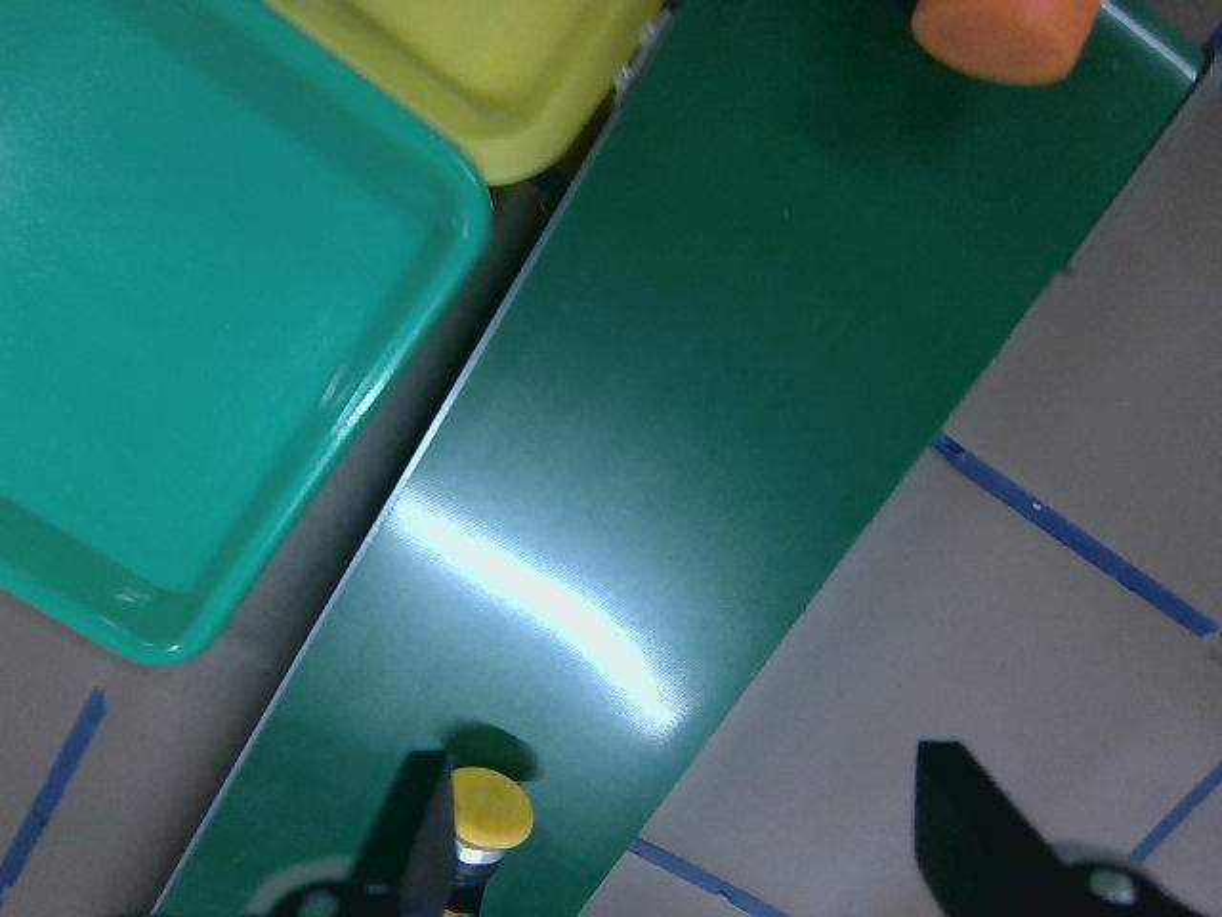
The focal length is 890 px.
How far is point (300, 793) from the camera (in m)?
0.34
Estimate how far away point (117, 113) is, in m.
0.32
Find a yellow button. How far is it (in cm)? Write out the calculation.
Position in the image: (493, 816)
Opposite edges: (492, 770), (492, 849)
Size in pixels = 849 - 770 = 79 px
Real size: about 2.8 cm
Depth = focal length * real size / size in pixels = 890 * 2.8 / 79 = 31.5 cm
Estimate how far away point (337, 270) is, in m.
0.34
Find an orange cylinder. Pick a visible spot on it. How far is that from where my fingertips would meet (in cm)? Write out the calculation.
Where the fingertips would meet: pixel (680, 778), depth: about 16.0 cm
Orange cylinder: pixel (1020, 42), depth: about 22.1 cm
Forward = object depth - fingertip depth = 22.1 - 16.0 = 6.1 cm
Right of the fingertips: about 9.0 cm
Down from the fingertips: about -16.2 cm
Straight-line distance = sqrt(forward^2 + right^2 + down^2) = sqrt(6.1^2 + 9.0^2 + (-16.2)^2) = 19.5 cm
